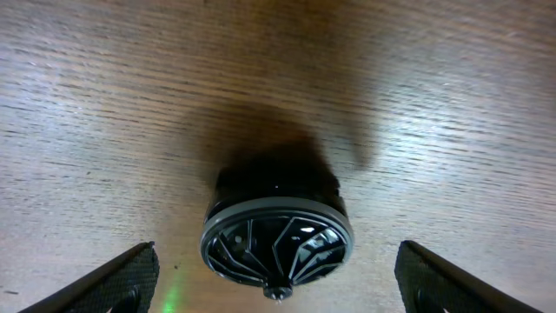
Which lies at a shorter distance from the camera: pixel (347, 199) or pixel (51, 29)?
That would be pixel (51, 29).
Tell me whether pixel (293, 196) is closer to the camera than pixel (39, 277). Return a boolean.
True
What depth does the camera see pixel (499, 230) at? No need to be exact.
That's 0.13 m.
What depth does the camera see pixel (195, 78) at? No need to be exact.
0.08 m.
